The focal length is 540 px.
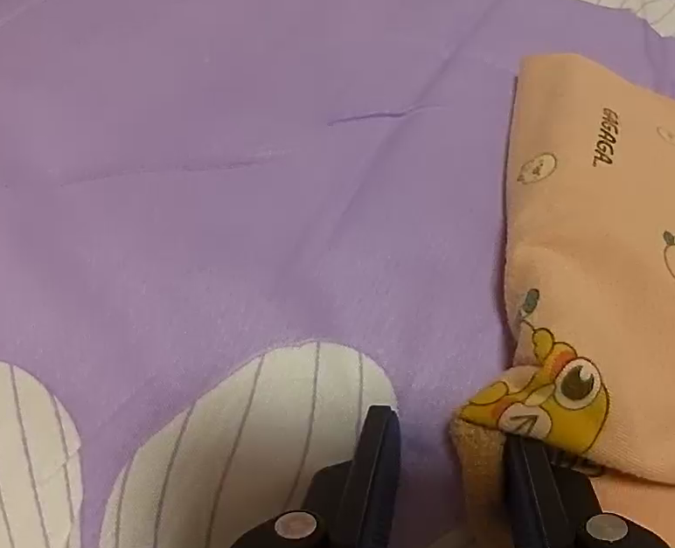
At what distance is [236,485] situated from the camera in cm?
10.4

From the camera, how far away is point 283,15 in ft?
0.73

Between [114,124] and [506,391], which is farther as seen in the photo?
[114,124]

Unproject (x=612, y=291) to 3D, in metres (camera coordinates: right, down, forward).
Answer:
(0.067, 0.004, 0.119)

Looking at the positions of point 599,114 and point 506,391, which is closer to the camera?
point 506,391

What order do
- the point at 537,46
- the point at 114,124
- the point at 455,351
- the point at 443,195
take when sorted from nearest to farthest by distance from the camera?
the point at 455,351, the point at 443,195, the point at 114,124, the point at 537,46

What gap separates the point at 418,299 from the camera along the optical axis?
13.1 cm

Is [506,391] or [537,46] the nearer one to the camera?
[506,391]

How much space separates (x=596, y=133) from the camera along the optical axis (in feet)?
0.51

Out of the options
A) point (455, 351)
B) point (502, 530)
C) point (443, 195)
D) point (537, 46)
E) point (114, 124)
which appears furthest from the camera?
point (537, 46)

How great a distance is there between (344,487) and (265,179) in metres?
0.10

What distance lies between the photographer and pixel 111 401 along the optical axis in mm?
115

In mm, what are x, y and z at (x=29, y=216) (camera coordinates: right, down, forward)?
(-98, -18, 150)

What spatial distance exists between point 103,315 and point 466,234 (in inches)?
3.88

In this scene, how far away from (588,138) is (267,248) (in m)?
0.10

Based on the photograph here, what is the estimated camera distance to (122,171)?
16.1 cm

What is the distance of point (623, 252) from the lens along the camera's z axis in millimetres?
126

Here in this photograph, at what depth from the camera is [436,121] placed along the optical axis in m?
0.17

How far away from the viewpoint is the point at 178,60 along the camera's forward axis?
20.0cm

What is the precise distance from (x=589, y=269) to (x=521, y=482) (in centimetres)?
6.1

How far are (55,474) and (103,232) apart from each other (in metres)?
0.07

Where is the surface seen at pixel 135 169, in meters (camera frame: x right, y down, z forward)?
(-0.065, -0.033, 0.161)

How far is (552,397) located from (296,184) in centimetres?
9.3
